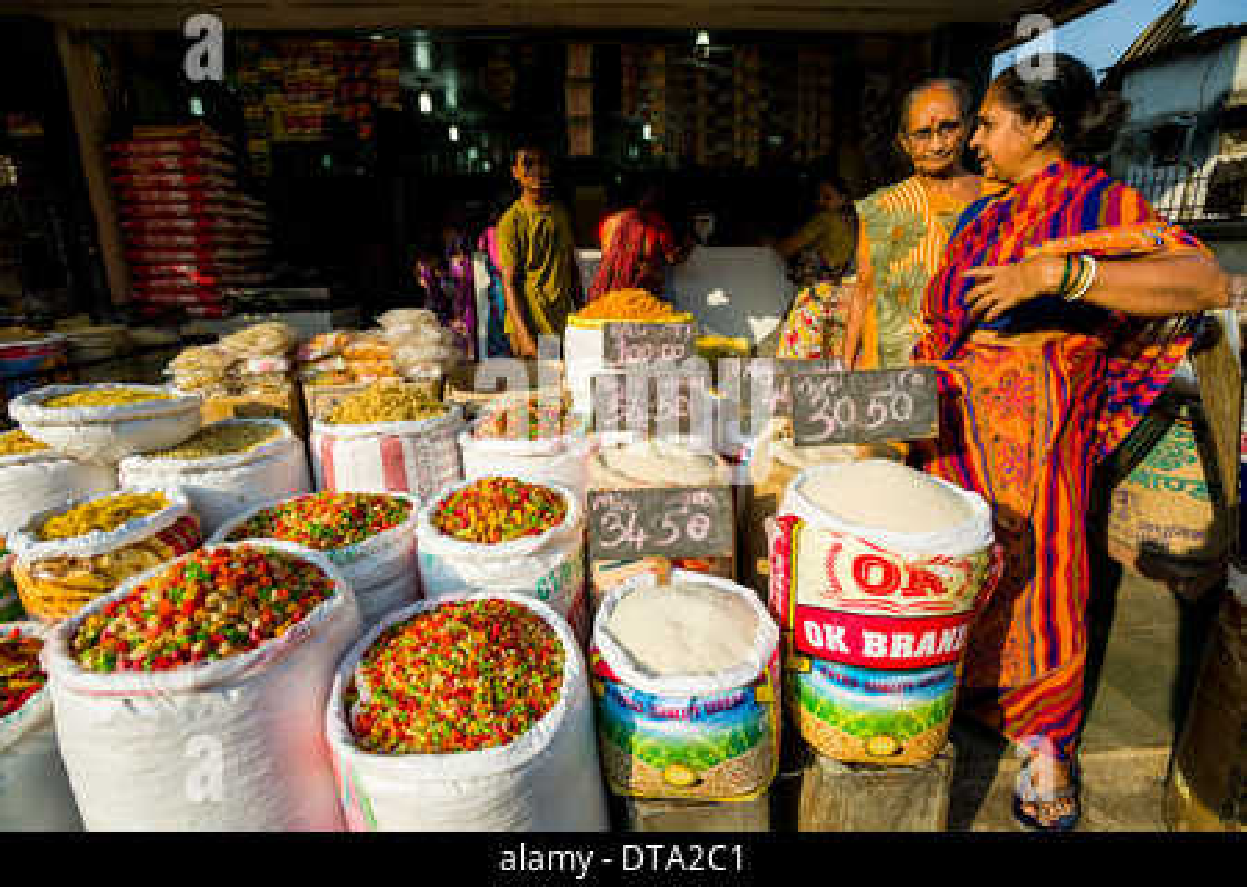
What's the length of the vector from the price tag at <660, 522> to the large white sack at <209, 730>, in m?

approx 0.84 m

How much greater is the camera distance to the wooden crate at <874, 796> than to the large white sack at <209, 730>, in m?

Roughly 0.23 m.

From this vantage point, how far off is the spot at pixel <957, 378>, in m?

Approximately 1.58 m.

How far is the price tag at <660, 522> from me, looking through this camera, in m?

Close to 1.41 m.

I'd like the distance from the camera to the spot at pixel <519, 547>. (Unit: m)

Estimated at 1.53 m.

What is the true 3D distance from the wooden crate at <874, 796> to the spot at pixel <807, 533>, in m?

Close to 0.53 m.

How far do you reckon the spot at pixel <519, 547> is from the spot at pixel <350, 439>, in m?

Estimated: 0.82 m.

closer to camera: the spot at pixel <350, 439> or the spot at pixel <807, 533>?

The spot at pixel <807, 533> is the nearer one.

